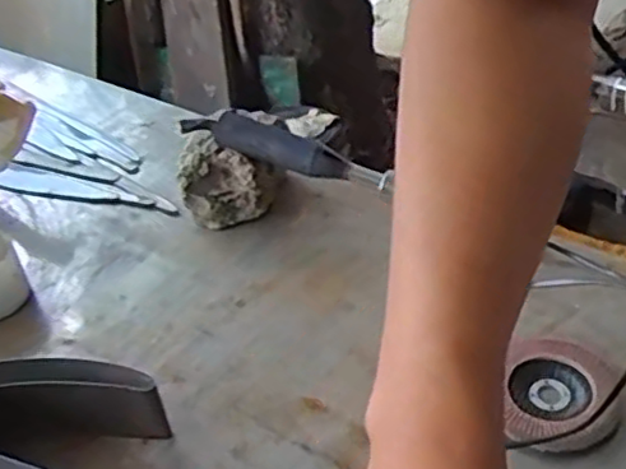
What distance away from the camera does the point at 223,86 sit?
1.673m

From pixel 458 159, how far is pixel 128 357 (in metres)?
0.375

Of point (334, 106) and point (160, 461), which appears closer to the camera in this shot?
point (160, 461)

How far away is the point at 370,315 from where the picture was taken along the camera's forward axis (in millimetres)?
635

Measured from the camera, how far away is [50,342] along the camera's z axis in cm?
65.2

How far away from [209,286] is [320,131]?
954mm

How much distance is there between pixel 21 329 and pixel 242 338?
19.0cm

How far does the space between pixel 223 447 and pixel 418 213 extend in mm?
278

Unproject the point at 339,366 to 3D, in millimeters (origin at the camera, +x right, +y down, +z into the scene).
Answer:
(20, 100, 600)

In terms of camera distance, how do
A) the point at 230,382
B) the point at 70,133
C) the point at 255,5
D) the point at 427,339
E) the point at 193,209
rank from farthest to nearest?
the point at 255,5, the point at 70,133, the point at 193,209, the point at 230,382, the point at 427,339

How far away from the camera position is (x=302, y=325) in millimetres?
641

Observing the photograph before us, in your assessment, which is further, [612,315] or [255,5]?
[255,5]

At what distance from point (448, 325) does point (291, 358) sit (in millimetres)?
304

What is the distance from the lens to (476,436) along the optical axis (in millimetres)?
313

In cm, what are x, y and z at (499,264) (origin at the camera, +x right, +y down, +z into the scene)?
(8.1, 1.3, 34.3)

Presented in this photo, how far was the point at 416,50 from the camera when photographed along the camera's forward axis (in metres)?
0.374

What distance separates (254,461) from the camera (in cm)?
54.2

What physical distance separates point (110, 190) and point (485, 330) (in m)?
0.563

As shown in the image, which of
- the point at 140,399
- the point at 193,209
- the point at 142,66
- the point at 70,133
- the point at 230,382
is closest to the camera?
the point at 140,399

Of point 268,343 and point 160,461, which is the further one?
point 268,343

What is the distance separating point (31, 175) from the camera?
83.6 centimetres

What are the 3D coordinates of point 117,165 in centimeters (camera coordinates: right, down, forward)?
(-20.7, -7.4, 85.1)

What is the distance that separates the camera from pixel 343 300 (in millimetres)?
656
